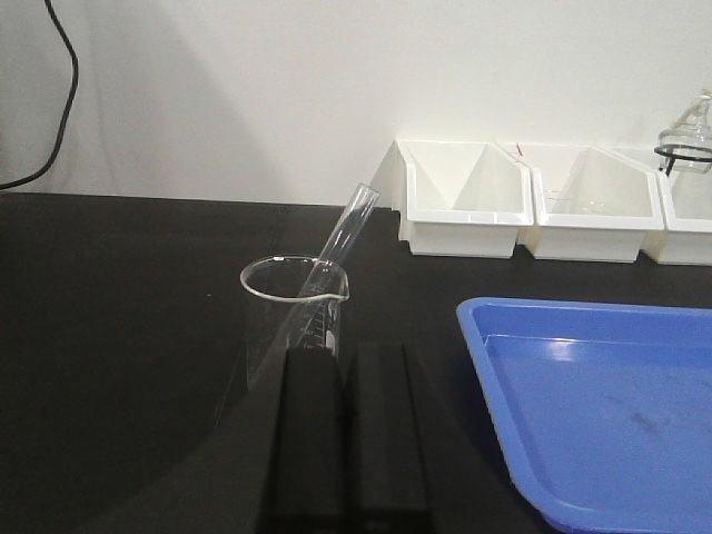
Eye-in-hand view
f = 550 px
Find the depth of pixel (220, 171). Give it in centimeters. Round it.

88

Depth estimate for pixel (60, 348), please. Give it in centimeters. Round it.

48

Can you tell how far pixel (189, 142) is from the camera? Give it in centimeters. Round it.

87

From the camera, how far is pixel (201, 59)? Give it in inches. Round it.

32

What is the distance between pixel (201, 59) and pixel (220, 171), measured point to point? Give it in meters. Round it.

0.17

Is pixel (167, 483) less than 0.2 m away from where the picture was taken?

Yes.

